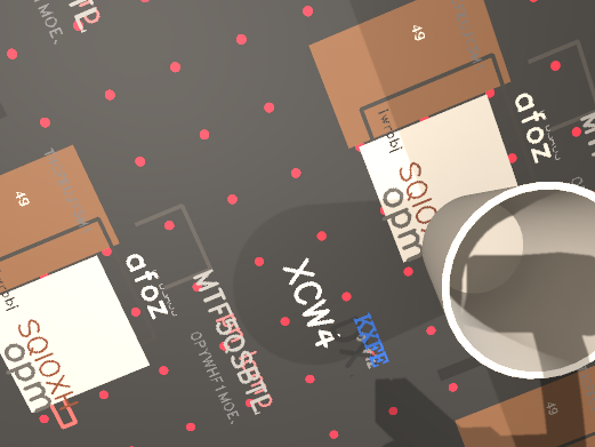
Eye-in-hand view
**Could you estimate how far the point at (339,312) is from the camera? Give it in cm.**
Looks like 30.2 centimeters.

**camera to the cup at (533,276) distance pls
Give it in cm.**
28.2 centimeters.

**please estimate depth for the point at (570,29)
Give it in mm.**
Around 284 millimeters.

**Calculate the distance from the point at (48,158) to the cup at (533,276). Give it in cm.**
Roughly 25.5 centimeters in a straight line.

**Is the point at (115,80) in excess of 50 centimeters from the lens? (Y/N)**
N

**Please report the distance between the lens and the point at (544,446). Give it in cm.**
31.7 centimeters from the camera.

